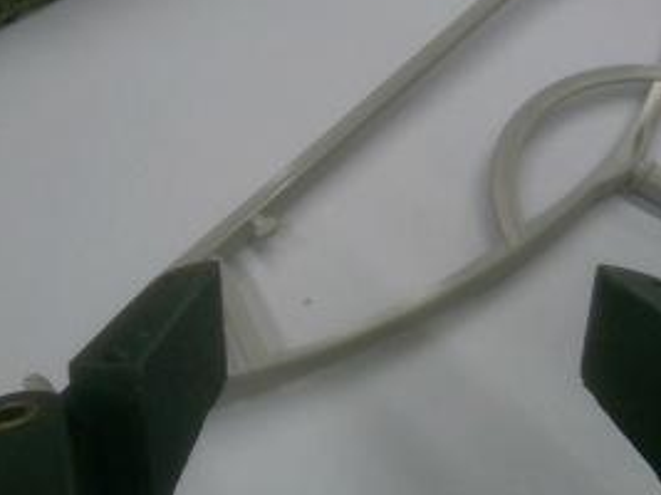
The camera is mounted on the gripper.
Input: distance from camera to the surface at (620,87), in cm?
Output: I'd estimate 23.2 cm.
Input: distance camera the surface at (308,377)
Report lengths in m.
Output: Close to 0.181 m.
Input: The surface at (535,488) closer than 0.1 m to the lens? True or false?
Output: False.
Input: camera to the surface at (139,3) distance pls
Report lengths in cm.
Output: That's 31.6 cm.
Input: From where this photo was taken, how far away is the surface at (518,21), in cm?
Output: 26.7 cm from the camera.
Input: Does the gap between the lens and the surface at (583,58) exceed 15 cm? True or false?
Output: True.
